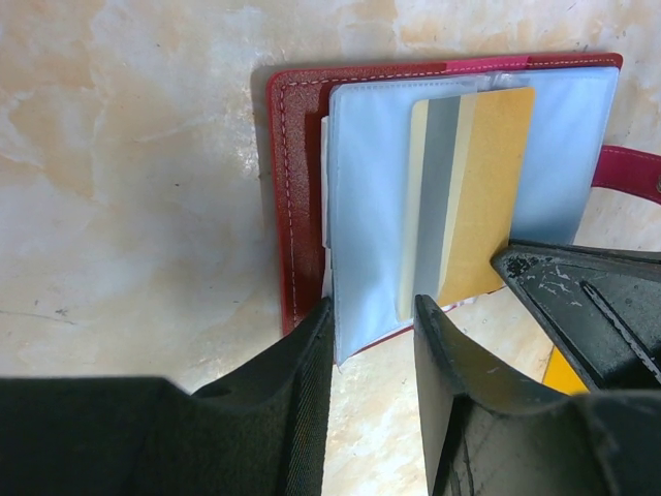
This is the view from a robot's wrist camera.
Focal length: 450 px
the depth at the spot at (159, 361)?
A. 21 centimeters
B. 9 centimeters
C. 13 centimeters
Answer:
C
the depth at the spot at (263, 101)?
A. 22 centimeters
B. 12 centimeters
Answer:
B
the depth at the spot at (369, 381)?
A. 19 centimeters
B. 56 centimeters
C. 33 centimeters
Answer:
A
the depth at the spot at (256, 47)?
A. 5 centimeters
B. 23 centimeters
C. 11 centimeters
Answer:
C
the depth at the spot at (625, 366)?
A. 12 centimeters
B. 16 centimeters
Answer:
B
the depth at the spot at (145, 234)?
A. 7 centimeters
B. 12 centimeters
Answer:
B
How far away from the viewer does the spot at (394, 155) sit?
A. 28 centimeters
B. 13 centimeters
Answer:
B
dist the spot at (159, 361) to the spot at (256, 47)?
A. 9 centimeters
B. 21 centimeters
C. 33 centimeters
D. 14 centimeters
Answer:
A
